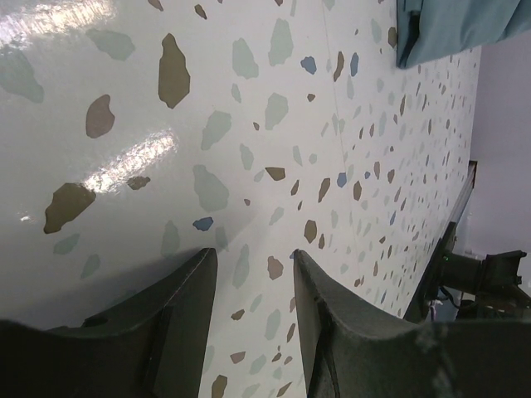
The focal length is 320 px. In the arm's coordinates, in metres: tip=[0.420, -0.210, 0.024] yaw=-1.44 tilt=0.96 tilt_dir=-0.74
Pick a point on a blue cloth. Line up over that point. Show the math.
Blue cloth: at (436, 29)
Going straight down, the gripper lands at: (226, 244)
Error right in the picture ≈ 0.212 m
Error up in the picture ≈ 0.129 m
Picture right, in the arm's axes = (cos(yaw), sin(yaw)) = (cos(-1.44), sin(-1.44)) = (0.130, -0.991)
Picture up, in the arm's axes = (-sin(yaw), cos(yaw)) = (0.991, 0.130)
Move = error right × picture right + error up × picture up = 0.212 × (0.130, -0.991) + 0.129 × (0.991, 0.130) = (0.155, -0.193) m
Goal = tip + move = (0.420, -0.210) + (0.155, -0.193) = (0.575, -0.403) m
Length of the move = √(0.155² + (-0.193)²) = 0.248 m
Lined up to begin with (within 0.02 m)? 0.248 ≥ 0.02, so no
